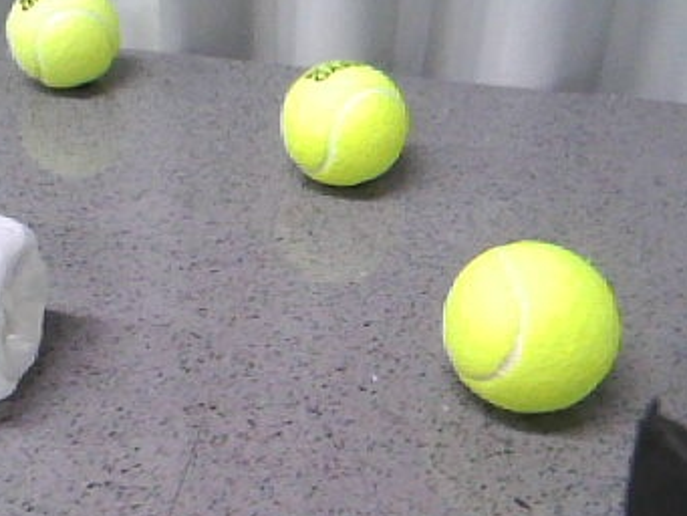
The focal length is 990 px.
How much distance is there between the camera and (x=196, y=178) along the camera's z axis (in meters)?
0.542

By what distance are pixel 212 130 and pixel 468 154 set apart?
0.152 meters

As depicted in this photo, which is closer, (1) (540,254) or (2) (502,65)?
(1) (540,254)

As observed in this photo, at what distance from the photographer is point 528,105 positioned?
64.5cm

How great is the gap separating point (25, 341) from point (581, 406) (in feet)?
0.742

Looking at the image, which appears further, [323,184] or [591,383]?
[323,184]

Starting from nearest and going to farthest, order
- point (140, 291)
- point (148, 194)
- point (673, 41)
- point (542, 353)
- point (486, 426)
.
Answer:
point (542, 353), point (486, 426), point (140, 291), point (148, 194), point (673, 41)

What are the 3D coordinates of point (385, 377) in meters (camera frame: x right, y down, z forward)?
(0.018, 0.050, 0.421)

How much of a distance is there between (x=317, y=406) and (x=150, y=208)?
16.7cm

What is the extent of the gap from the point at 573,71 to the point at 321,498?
410 mm

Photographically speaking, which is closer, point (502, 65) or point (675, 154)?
point (675, 154)

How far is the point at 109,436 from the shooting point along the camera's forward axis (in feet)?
1.253

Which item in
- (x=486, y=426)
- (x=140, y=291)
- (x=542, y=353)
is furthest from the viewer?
(x=140, y=291)

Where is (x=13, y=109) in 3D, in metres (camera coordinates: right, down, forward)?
(-0.202, -0.091, 0.595)

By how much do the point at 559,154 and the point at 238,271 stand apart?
8.80 inches

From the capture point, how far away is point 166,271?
471 millimetres

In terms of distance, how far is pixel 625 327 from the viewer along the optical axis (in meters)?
0.462

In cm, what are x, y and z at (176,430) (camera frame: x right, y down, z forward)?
(-6.6, 6.8, 38.8)

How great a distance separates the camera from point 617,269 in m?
0.500

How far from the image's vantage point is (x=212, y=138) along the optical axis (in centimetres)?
58.2

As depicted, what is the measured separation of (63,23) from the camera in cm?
58.0

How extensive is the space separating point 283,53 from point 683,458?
2.007 ft

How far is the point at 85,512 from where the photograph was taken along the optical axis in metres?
0.351
